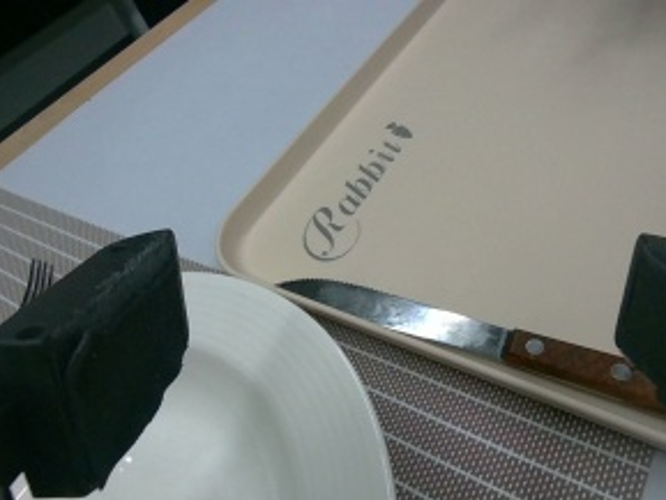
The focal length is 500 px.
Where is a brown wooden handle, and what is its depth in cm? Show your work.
Pixel: (584, 367)
Endpoints: (583, 386), (595, 351)
Size in pixels = √((595 − 583)² + (386 − 351)²) = 37 px
Physical size ≈ 1.3 cm
Depth = focal length × physical size / size in pixels = 500 × 1.3 / 37 = 17.6 cm
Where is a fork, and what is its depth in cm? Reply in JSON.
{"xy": [42, 270], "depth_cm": 28.8}
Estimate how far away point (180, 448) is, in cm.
18.7
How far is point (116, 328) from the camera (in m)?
0.073
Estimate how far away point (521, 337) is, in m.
0.176
